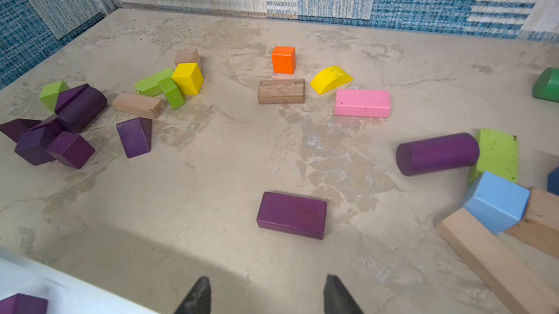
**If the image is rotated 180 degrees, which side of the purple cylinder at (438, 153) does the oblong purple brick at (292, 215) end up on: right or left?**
right

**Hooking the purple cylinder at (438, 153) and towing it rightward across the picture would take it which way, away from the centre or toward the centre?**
away from the centre

